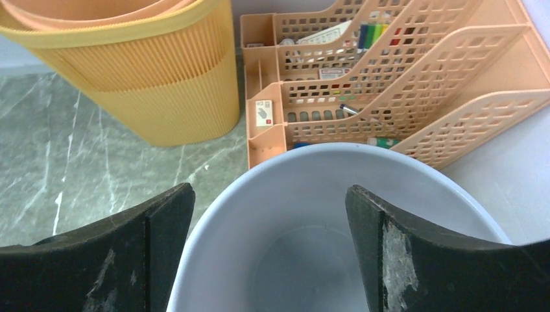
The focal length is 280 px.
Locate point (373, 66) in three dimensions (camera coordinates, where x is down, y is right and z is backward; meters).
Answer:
(-0.144, 0.153, -0.459)

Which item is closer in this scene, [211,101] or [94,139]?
[211,101]

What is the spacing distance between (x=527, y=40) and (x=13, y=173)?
2.599 ft

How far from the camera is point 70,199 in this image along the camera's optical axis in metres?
0.49

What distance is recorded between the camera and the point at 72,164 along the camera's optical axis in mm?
517

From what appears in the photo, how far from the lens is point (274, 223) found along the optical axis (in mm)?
384

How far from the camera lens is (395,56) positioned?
1.443ft

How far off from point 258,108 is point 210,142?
0.371ft

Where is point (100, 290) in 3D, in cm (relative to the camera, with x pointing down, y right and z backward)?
(3.6, -4.7, -7.3)

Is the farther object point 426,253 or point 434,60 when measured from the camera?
point 434,60

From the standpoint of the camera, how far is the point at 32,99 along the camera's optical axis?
0.57 m

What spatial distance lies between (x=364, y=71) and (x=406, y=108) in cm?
10.0

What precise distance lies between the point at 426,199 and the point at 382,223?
0.16 metres

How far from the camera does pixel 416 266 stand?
2.88 inches

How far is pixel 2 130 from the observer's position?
541 millimetres

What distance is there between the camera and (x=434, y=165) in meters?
0.44

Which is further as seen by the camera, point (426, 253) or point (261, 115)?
point (261, 115)
